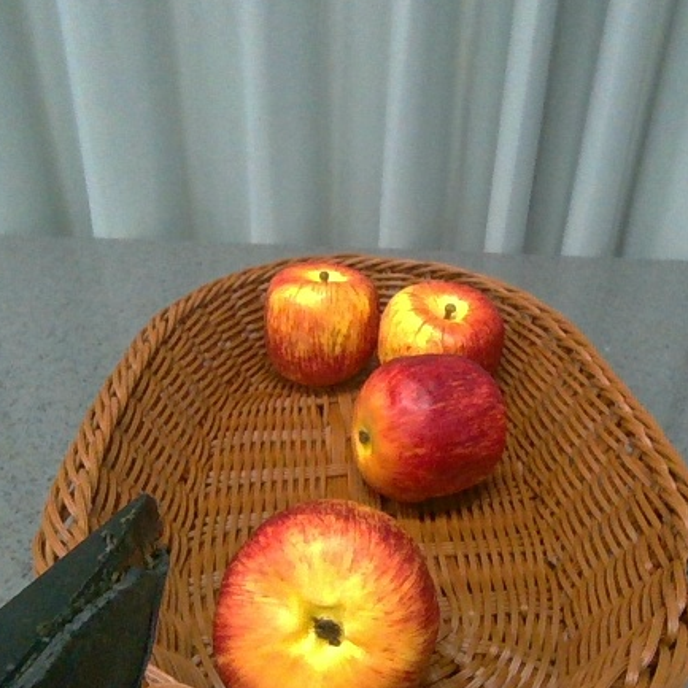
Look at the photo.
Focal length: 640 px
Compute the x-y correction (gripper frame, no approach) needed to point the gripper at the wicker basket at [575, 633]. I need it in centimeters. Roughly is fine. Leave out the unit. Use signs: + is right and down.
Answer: (7, 13)
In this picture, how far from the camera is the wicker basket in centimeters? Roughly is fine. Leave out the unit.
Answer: 24
